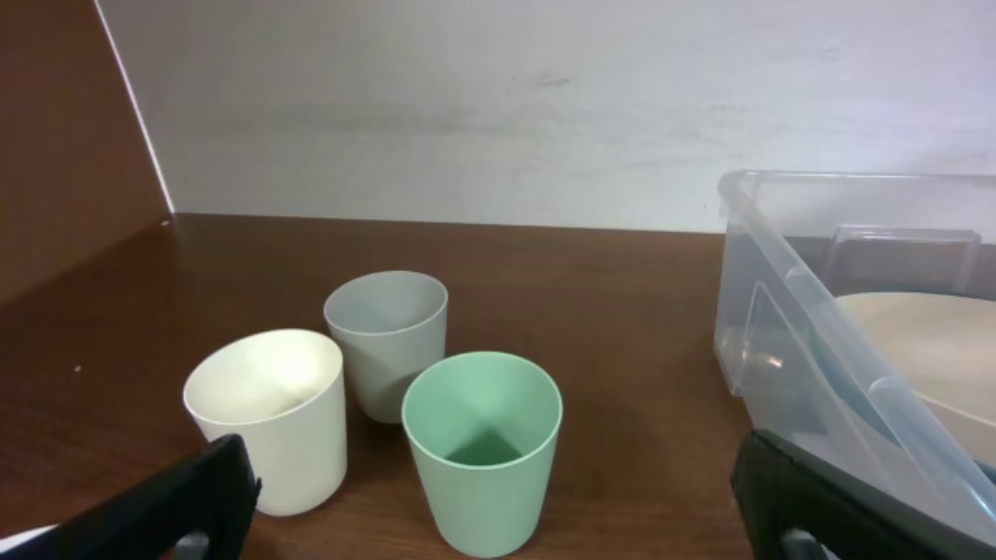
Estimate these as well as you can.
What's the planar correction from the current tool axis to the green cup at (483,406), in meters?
0.009 meters to the left, 0.118 meters down.
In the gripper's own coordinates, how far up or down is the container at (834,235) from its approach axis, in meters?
0.060 meters down.
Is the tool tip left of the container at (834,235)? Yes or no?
Yes.
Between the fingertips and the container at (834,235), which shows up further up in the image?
The container at (834,235).
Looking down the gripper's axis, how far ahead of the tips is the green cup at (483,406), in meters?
0.155 meters.
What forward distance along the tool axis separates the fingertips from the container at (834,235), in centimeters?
27.8 centimeters.
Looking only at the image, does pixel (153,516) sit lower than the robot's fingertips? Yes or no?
Yes.
